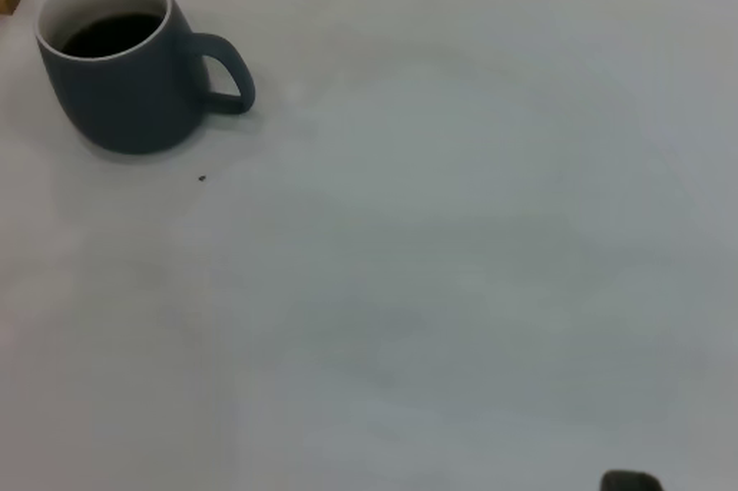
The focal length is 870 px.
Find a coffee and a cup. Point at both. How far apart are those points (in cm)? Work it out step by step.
Coffee: pixel (116, 35), depth ~ 58.9 cm
Cup: pixel (138, 82), depth ~ 53.9 cm
Gap in the image plane ~ 5.4 cm
Depth gap = 58.9 - 53.9 = 5.0 cm
Total distance = sqrt(gap in the image plane**2 + depth gap**2) = sqrt(5.4**2 + 5.0**2) = 7.4 cm
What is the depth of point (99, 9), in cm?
58.4
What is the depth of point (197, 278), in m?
0.544
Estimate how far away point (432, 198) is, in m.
0.579
